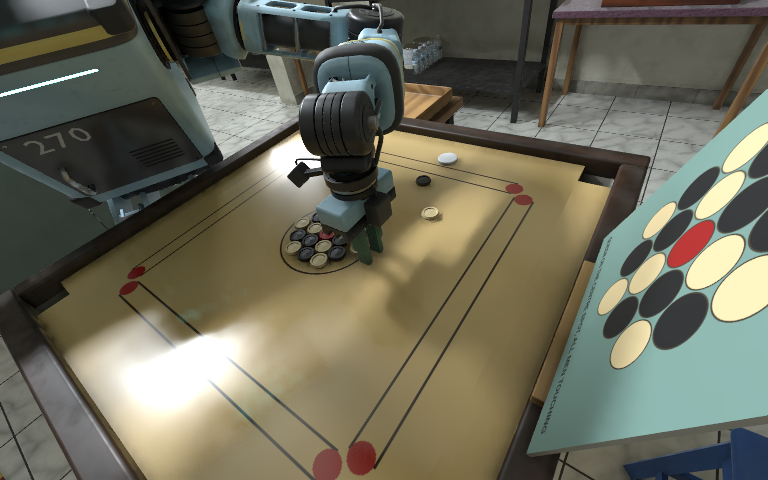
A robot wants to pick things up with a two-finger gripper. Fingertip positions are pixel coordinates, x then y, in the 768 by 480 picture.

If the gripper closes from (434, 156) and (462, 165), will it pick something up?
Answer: Yes

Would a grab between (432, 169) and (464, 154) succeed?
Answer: Yes

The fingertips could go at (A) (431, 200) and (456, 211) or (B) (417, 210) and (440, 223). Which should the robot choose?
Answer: B

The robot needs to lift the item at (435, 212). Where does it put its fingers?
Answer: [[416, 216], [446, 214]]

